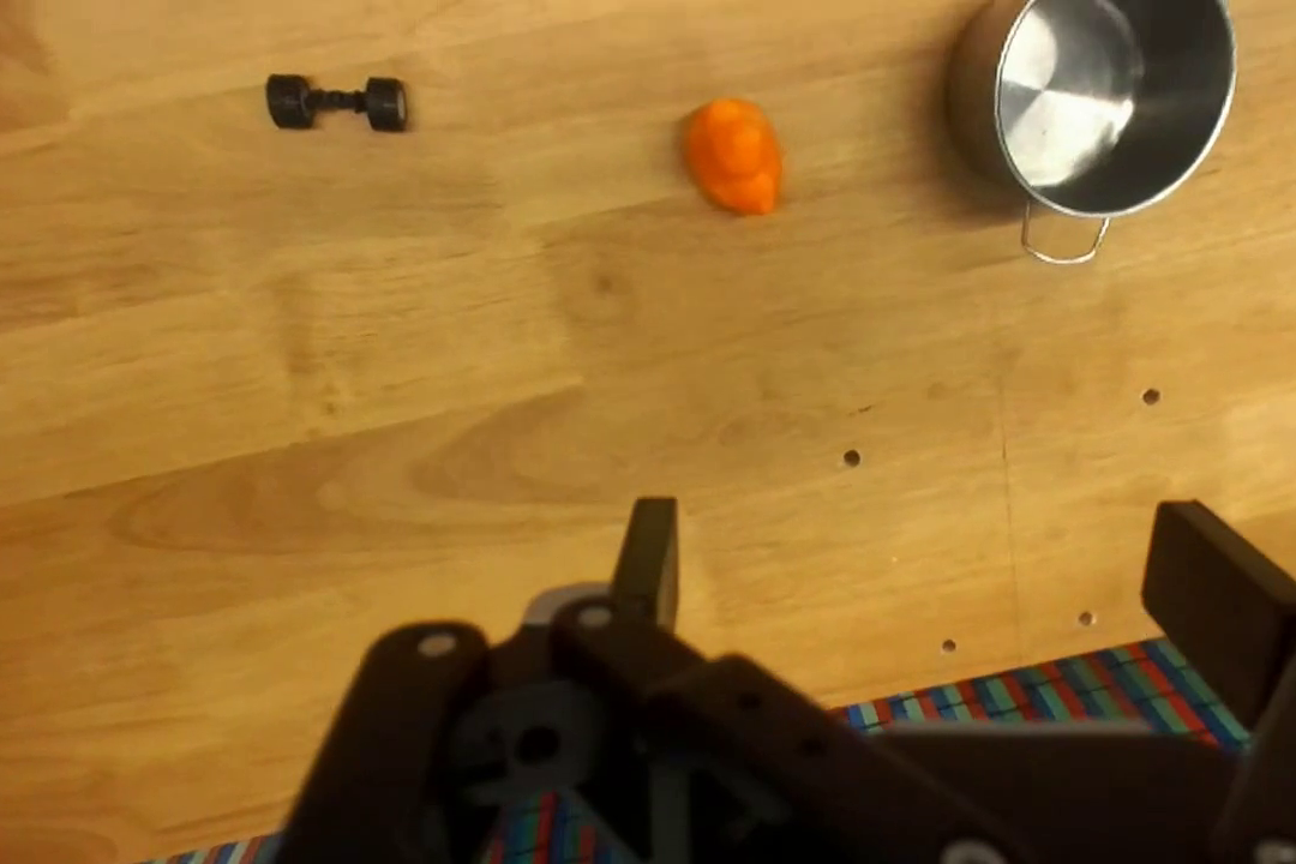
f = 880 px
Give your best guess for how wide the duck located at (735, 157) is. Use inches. About 1.7 in
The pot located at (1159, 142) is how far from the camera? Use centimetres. About 37.0 cm
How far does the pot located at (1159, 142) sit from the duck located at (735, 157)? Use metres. About 0.179 m
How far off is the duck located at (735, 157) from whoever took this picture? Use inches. About 13.9 in
